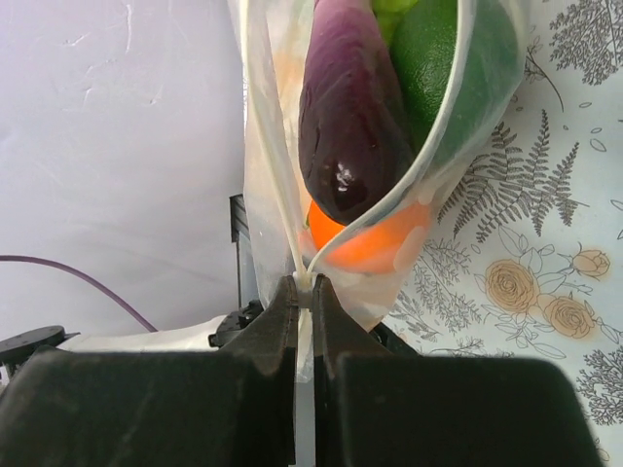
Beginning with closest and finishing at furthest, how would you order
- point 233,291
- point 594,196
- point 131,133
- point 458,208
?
1. point 594,196
2. point 458,208
3. point 131,133
4. point 233,291

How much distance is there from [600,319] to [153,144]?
0.58 meters

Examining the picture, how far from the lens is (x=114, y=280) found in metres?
0.65

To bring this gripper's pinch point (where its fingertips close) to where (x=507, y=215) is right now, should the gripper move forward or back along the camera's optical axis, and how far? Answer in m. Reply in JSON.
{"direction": "forward", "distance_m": 0.113}

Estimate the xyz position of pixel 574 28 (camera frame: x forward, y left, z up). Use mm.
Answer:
(207, -144, 115)

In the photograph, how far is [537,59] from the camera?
22.6cm

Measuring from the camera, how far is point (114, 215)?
59.9 cm

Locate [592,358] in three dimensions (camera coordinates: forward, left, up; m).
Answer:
(0.234, -0.174, -0.075)

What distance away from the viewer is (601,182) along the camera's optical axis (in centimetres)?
21.2

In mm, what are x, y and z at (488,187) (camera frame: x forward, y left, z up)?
(270, -125, 36)

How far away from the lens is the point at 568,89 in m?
0.21

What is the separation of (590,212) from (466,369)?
239 mm

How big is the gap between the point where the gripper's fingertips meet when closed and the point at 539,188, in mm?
179

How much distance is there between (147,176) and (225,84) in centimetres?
18.9

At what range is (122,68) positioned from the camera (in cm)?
51.5

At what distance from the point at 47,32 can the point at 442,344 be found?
570 millimetres

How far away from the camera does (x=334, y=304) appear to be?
0.368ft

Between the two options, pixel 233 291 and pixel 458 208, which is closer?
pixel 458 208

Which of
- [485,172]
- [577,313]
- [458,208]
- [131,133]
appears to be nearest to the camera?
[577,313]

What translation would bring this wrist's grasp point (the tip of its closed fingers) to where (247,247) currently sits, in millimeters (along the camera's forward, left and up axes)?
(548, 115, 1)

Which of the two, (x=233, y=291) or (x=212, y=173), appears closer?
(x=212, y=173)

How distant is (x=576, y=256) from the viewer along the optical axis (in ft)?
0.76

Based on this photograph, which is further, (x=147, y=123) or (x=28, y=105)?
(x=147, y=123)

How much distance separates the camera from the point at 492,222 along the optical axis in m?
0.27

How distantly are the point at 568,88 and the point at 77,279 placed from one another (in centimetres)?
67.7

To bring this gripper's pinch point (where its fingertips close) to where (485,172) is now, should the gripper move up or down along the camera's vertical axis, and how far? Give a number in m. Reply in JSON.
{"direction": "up", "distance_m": 0.065}

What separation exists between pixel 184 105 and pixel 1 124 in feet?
0.75
